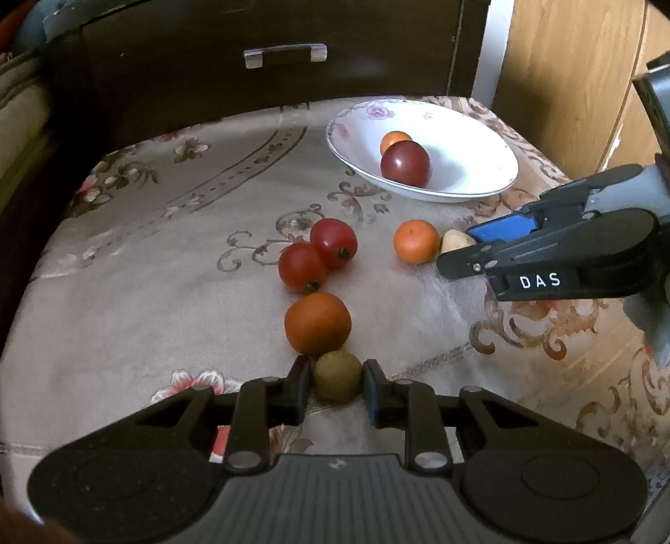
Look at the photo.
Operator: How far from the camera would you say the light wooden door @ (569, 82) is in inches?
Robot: 19.4 inches
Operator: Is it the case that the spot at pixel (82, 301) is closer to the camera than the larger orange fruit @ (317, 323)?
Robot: nope
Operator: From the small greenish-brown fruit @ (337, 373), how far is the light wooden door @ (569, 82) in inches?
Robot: 32.7 inches
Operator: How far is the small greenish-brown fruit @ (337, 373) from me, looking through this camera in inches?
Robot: 5.3 inches
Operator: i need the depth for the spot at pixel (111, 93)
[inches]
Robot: 9.2 inches
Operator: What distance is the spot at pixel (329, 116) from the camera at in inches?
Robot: 12.5 inches
